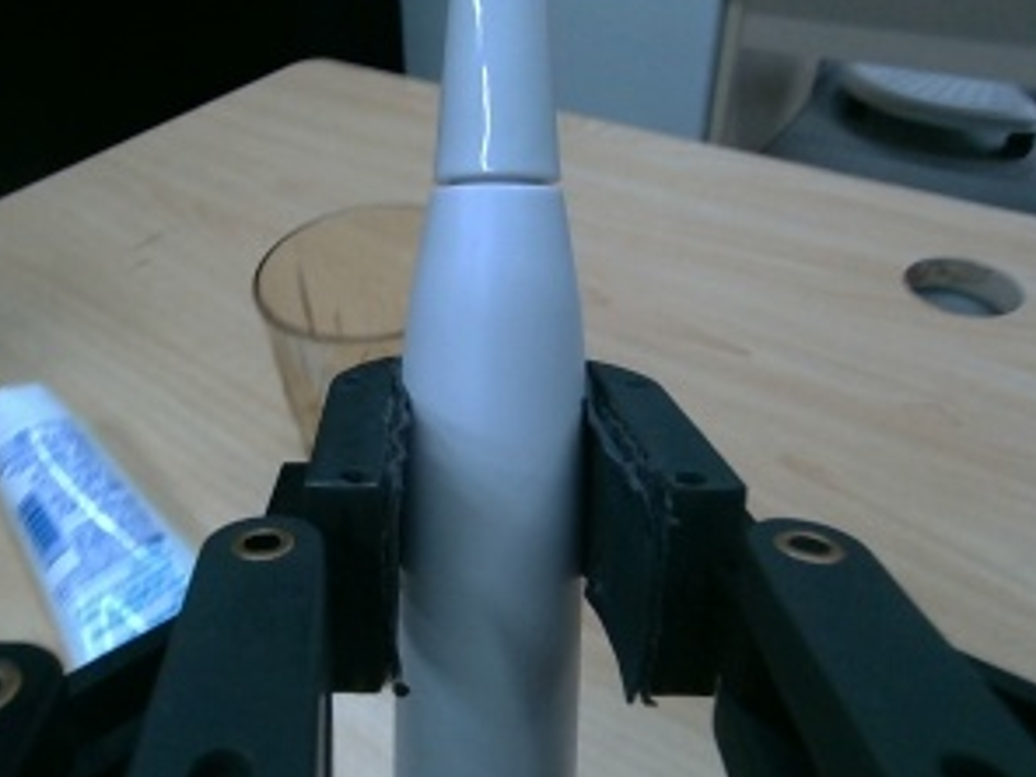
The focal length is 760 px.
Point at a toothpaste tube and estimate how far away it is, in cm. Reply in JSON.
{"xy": [110, 561], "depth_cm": 25.9}
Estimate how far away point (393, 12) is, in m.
1.73
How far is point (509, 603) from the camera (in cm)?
9.2
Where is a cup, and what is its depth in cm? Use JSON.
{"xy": [334, 278], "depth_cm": 28.1}
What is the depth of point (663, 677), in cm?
7.7
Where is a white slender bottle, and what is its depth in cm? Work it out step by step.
Position in the image: (491, 351)
Edge pixels: (403, 373), (582, 376)
Apparent span = √((582 − 403)² + (376 − 373)²) = 179 px
Real span ≈ 2.2 cm
Distance = focal length × real span ÷ apparent span = 760 × 2.2 ÷ 179 = 9.3 cm
